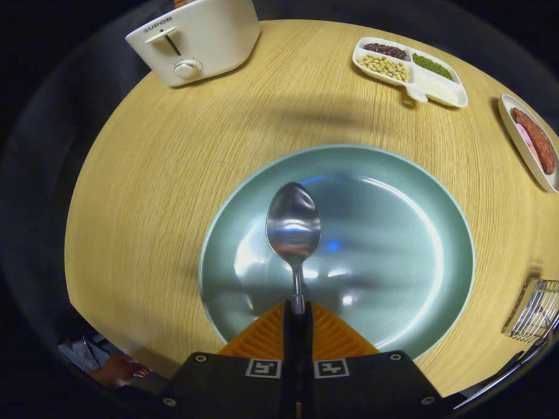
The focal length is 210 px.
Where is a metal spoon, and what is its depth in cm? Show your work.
Location: (292, 219)
Opposite edges: (272, 248), (315, 248)
Size in pixels = 315 - 272 = 43 px
True size ~ 3.2 cm
Depth = focal length * true size / size in pixels = 210 * 3.2 / 43 = 15.6 cm
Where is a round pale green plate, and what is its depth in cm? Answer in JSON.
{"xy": [389, 267], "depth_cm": 15.4}
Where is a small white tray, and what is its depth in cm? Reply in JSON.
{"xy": [426, 84], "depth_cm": 17.0}
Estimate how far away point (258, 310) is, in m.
0.15
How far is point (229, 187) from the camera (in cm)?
18.3
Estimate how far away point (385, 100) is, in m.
0.19
